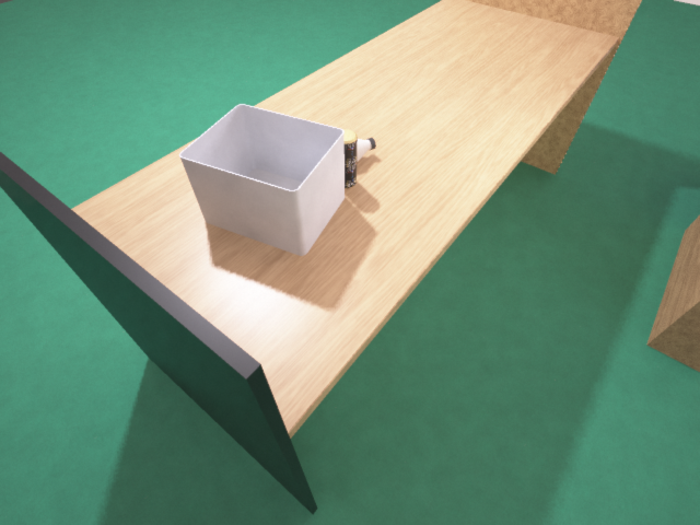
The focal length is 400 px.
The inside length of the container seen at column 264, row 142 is 25.8 centimetres.
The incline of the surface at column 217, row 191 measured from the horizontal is 90 degrees.
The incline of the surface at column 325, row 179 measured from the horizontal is 90 degrees.
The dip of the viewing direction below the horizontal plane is 51 degrees.
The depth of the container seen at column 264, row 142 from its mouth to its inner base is 17.4 centimetres.
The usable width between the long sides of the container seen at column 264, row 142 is 21.1 centimetres.
